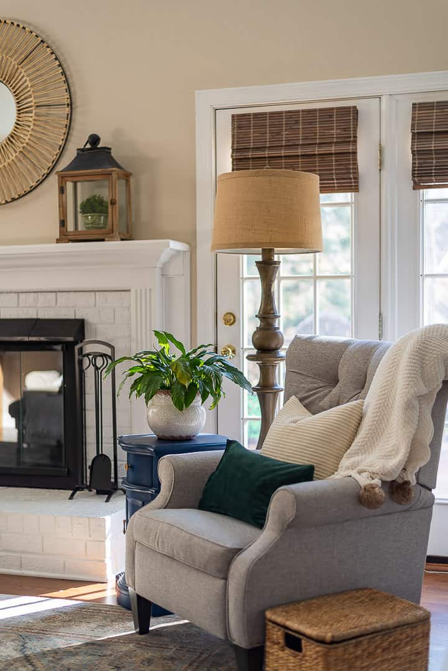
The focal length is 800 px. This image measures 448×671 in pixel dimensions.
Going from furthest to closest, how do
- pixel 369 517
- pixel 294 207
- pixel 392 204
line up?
pixel 392 204 → pixel 294 207 → pixel 369 517

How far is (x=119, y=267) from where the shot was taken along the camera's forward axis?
388 cm

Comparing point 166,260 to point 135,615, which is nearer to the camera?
point 135,615

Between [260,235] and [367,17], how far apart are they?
133cm

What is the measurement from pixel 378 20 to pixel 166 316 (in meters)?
1.68

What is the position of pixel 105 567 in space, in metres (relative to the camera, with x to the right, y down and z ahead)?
(-0.51, 1.00, 3.46)

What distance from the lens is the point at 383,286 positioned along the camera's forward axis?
366cm

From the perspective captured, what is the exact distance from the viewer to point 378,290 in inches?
145

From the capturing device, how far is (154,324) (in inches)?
152

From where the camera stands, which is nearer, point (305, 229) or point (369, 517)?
point (369, 517)

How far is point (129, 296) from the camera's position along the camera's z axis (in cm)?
392

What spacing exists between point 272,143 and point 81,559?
2.08 metres

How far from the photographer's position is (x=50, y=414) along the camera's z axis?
159 inches

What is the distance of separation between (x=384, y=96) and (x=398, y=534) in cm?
203

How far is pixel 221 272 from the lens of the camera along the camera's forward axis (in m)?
3.90

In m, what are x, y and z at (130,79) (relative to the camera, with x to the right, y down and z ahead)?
(-0.46, -1.26, 3.96)

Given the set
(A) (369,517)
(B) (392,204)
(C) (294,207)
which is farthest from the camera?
(B) (392,204)

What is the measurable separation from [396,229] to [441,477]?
115 centimetres

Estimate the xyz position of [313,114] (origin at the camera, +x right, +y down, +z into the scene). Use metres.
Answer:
(0.42, -1.02, 3.71)

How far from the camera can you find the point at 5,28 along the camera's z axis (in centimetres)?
412

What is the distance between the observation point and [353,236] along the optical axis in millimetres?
3711

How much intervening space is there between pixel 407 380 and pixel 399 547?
1.74 feet

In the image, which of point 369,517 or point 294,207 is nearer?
point 369,517
